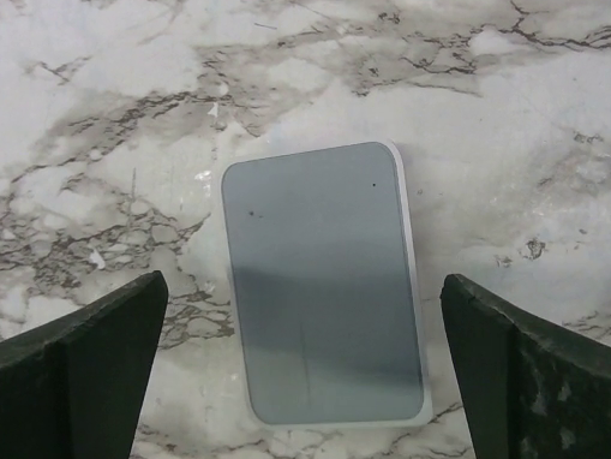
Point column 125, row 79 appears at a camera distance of 21 centimetres.
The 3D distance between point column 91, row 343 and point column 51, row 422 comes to 2 centimetres.
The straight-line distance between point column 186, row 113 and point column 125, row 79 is 3 centimetres.
